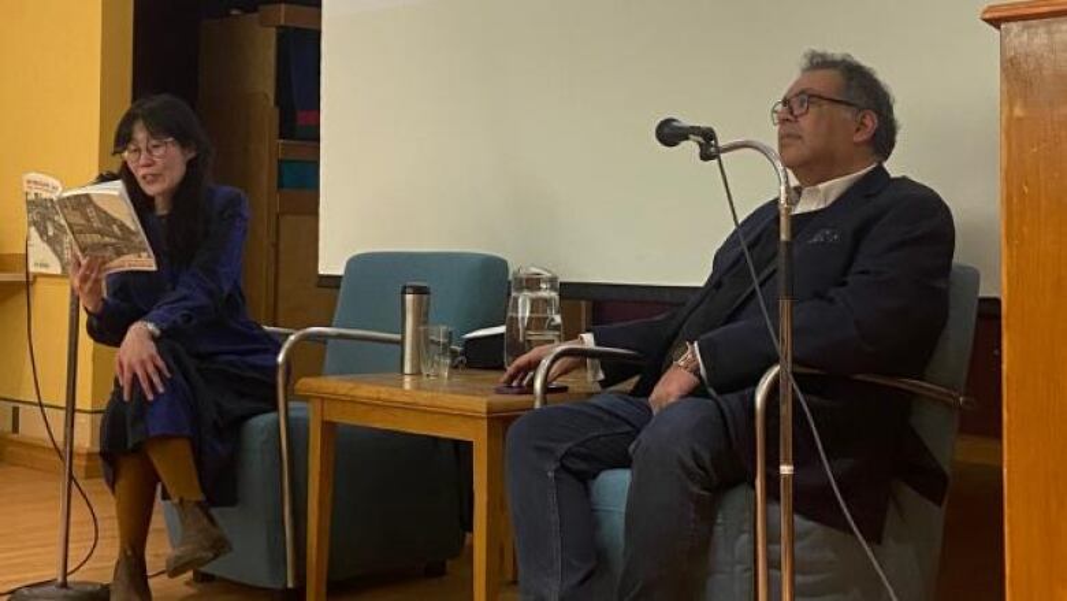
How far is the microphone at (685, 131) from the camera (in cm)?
210.2
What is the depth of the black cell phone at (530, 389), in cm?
268.4
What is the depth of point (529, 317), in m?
3.059
